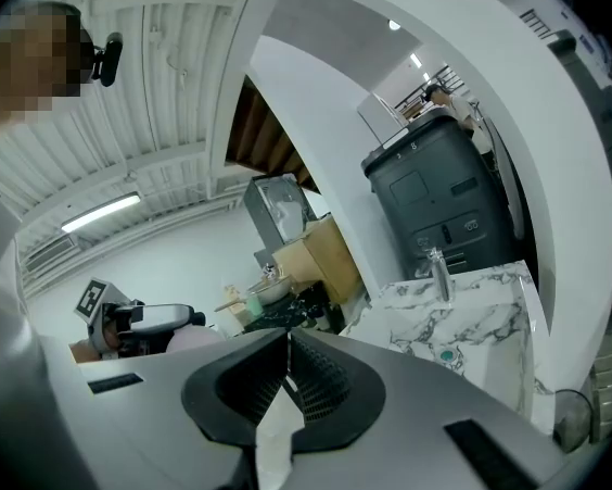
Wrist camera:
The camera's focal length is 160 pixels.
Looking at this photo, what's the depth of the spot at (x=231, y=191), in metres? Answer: About 2.846 m from the camera.
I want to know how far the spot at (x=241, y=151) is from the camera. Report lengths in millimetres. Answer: The spot at (x=241, y=151) sits about 2089 mm away.
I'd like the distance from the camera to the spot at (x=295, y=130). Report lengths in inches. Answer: About 36.5 in from the camera.
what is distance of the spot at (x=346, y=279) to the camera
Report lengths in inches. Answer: The camera is 38.4 in from the spot at (x=346, y=279).
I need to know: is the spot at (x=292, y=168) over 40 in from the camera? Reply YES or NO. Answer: YES
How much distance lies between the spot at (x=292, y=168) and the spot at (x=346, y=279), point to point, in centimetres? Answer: Approximately 211.3 cm.
